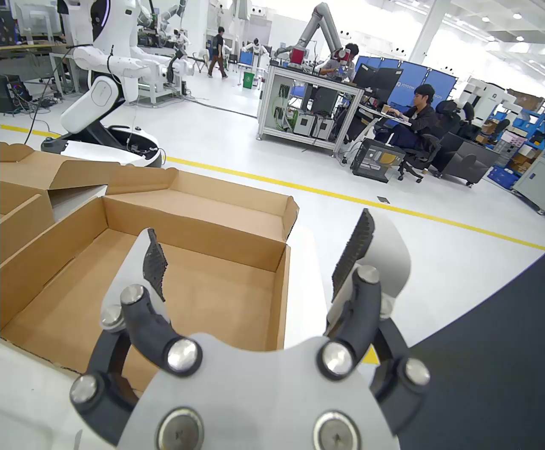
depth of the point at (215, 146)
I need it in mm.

2511 mm

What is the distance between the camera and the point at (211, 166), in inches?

84.5 in

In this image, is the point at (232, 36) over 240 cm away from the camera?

yes

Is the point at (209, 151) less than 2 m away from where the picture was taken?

no

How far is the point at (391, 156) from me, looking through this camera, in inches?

100.6 in

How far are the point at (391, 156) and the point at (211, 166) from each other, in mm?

2259 mm

